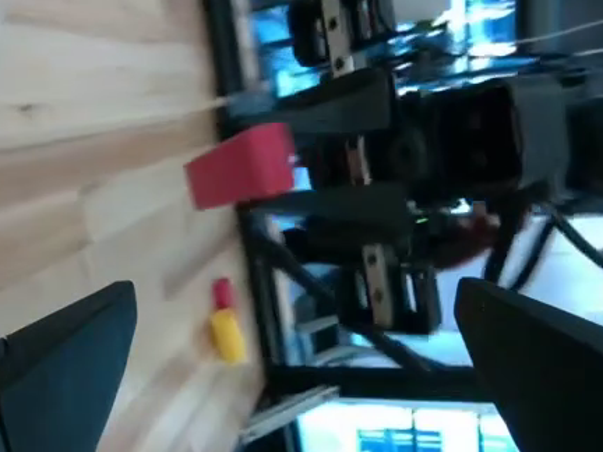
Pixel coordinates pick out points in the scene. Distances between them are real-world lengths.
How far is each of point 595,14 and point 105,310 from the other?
3.710 metres

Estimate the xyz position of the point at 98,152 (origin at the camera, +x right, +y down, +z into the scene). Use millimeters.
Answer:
(-159, -57, 338)

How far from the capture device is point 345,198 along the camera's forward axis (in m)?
0.202

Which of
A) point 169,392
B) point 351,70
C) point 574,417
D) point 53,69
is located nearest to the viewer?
point 574,417

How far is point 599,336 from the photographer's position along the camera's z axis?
0.077 m

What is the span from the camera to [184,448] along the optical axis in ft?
1.454

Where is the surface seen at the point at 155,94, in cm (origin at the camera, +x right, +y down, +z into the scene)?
(-14.3, -12.9, 42.9)

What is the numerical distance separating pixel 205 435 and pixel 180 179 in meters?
0.282

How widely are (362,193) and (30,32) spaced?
24.4 centimetres

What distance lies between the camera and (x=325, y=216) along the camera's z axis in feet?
0.657

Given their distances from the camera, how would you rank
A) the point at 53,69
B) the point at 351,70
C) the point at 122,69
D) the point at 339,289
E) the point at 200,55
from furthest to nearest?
the point at 200,55 > the point at 122,69 > the point at 53,69 > the point at 339,289 > the point at 351,70

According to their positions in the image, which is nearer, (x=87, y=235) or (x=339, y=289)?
(x=339, y=289)

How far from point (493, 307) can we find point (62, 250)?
0.285m

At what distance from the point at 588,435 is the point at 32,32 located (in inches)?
13.47

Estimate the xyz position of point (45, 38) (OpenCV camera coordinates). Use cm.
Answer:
(-17.5, -12.9, 29.0)

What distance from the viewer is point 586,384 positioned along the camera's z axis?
7.5cm

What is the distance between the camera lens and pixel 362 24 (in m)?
0.225

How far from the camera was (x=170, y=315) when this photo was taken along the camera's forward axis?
1.414ft

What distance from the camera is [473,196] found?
216 mm

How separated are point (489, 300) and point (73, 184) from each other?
297mm

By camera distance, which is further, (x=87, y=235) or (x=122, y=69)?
(x=122, y=69)

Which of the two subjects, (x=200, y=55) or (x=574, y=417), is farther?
(x=200, y=55)

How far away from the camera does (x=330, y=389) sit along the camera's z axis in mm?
659
